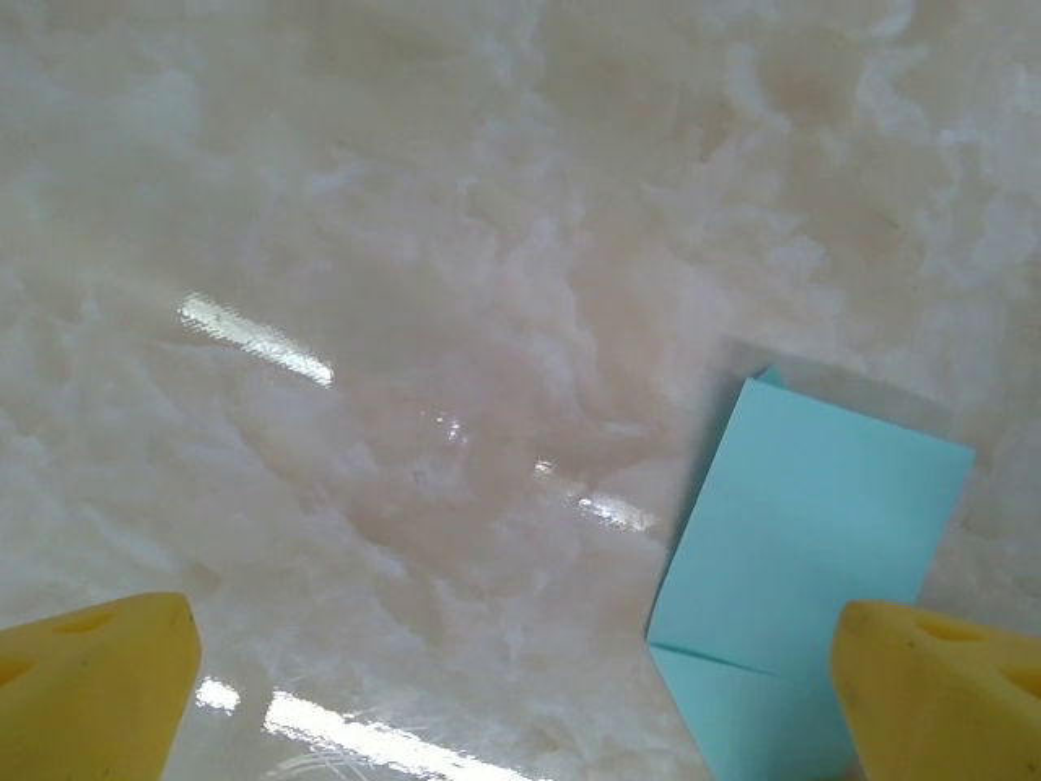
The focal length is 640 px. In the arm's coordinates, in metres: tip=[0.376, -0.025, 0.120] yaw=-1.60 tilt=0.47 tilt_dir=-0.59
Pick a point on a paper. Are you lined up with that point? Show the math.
Paper: at (825, 505)
Going straight down, the gripper lands at: (421, 484)
Offset right in the image ≈ 0.143 m
Offset up in the image ≈ -0.013 m
Image right, in the arm's axes = (cos(yaw), sin(yaw)) = (cos(-1.60), sin(-1.60)) = (-0.029, -1.000)
Image up, in the arm's axes = (-sin(yaw), cos(yaw)) = (1.000, -0.029)
Move = offset right * image right + offset up * image up = 0.143 * (-0.029, -1.000) + (-0.013) * (1.000, -0.029) = (-0.017, -0.143) m
Target = tip + move = (0.376, -0.025) + (-0.017, -0.143) = (0.359, -0.168) m
Distance to move = sqrt((-0.017)^2 + (-0.143)^2) = 0.144 m
Lined up (within 0.02 m)? 0.144 >= 0.02, so no
